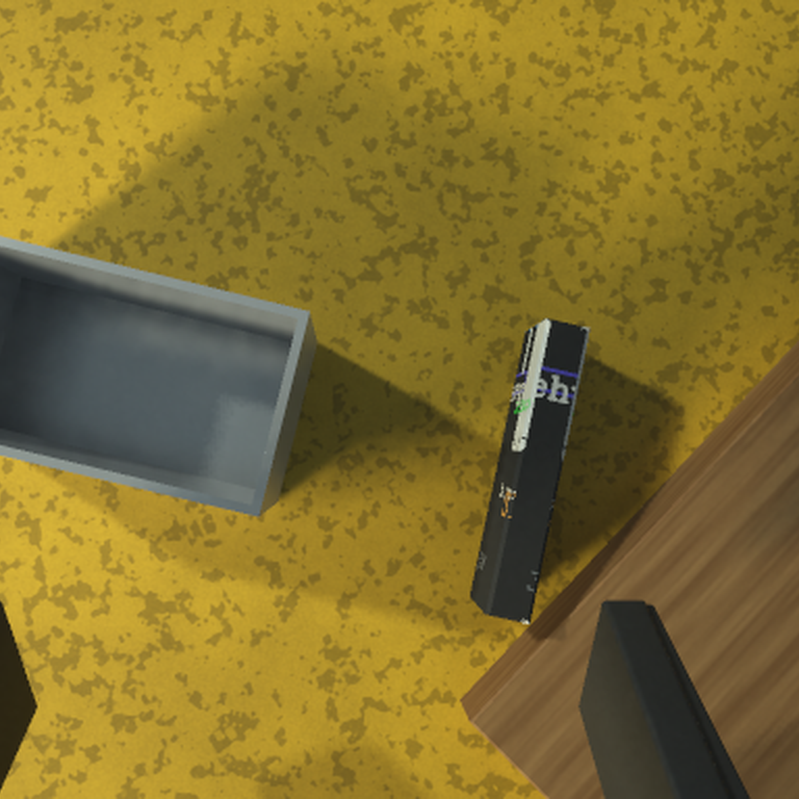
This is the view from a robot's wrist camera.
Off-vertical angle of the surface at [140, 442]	90°
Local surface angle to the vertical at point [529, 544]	90°
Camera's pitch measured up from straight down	6°
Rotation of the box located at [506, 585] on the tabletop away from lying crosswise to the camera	78°
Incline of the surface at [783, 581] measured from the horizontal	0°
